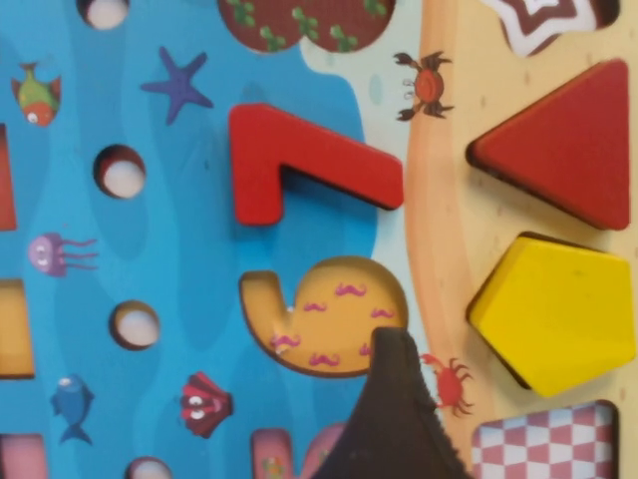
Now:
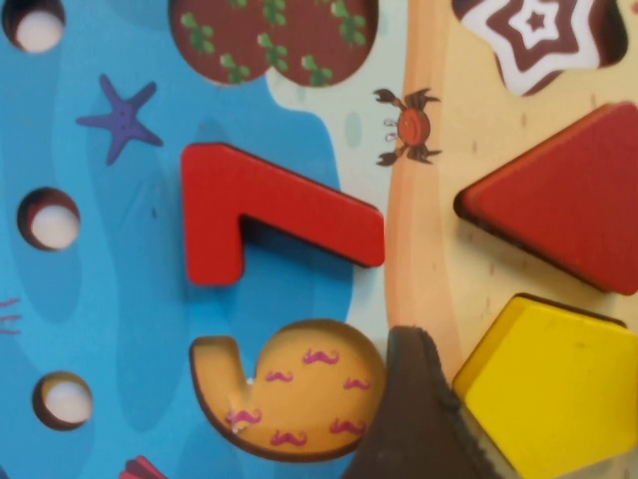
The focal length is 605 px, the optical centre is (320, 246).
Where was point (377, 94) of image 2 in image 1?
[396, 57]
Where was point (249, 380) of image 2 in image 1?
[289, 309]
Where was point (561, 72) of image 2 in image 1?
[560, 34]
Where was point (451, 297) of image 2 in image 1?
[463, 235]
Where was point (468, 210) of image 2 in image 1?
[478, 158]
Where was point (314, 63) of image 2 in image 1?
[341, 32]
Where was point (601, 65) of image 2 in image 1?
[597, 27]
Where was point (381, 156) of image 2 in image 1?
[400, 112]
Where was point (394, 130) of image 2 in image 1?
[411, 89]
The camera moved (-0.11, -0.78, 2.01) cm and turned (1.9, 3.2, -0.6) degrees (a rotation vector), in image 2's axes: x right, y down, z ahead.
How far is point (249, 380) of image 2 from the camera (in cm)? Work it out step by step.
In image 1: (289, 309)
Lens distortion: small
With the camera's turn undone = (289, 309) rotated by (-1.9, -3.2, 0.6) degrees = (254, 329)
Shift in y = 329 - 380 = -51 px
Pixels from centre = 329 - 246 = 83 px
Depth = (focal length * move down - pixels from centre * move ahead) / shift = (605 * (-0.78) - 83 * 2.01) / (-51) = (-471.9 - 166.83) / (-51) = -638.73 / (-51) = 12.5 cm
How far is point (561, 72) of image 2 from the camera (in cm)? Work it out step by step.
In image 1: (560, 34)
Lens distortion: small
With the camera's turn undone = (560, 34) rotated by (-1.9, -3.2, 0.6) degrees = (521, 63)
Shift in x = 521 - 561 = -40 px
Pixels from centre = 521 - 320 = 201 px
Depth = (focal length * move right - pixels from centre * move ahead) / shift = (605 * (-0.11) - 201 * 2.01) / (-40) = (-66.55 - 404.01) / (-40) = -470.56 / (-40) = 11.8 cm
